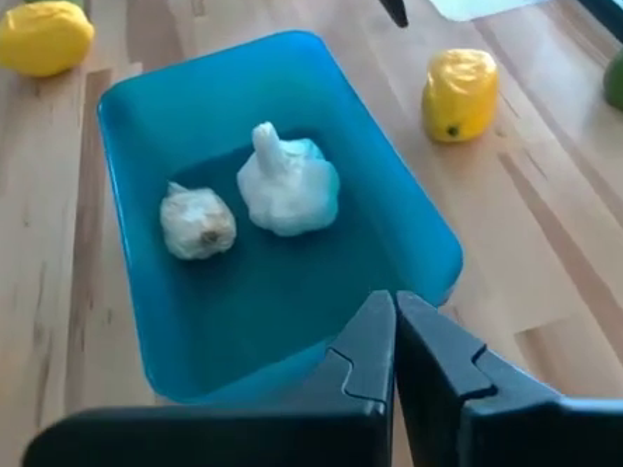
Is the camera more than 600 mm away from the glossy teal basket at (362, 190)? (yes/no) no
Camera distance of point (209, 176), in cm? 29.6
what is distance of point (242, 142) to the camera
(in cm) 30.1
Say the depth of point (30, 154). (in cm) 33.1
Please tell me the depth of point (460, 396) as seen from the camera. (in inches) 2.3
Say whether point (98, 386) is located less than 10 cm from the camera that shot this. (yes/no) no
